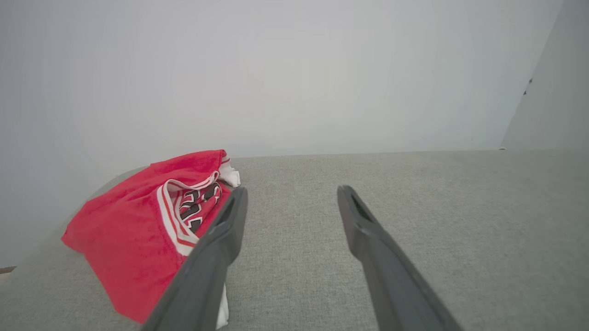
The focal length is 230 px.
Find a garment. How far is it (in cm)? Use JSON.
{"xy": [135, 230], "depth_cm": 20.6}
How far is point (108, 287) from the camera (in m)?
0.19
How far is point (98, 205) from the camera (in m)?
0.23
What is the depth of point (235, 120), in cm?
58.5
